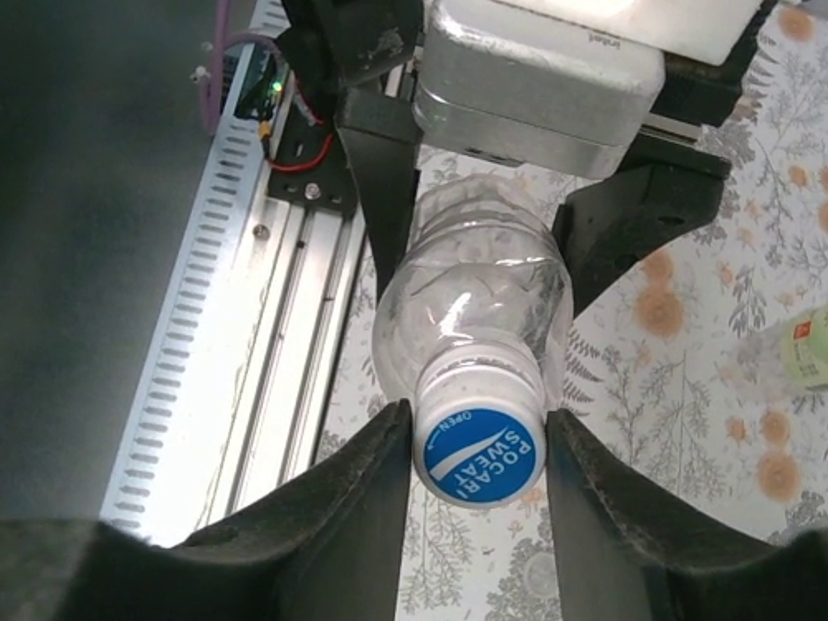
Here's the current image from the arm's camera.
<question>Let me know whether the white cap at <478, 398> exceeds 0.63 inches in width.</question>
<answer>Yes.</answer>
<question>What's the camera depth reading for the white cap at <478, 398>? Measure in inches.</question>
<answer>5.4</answer>
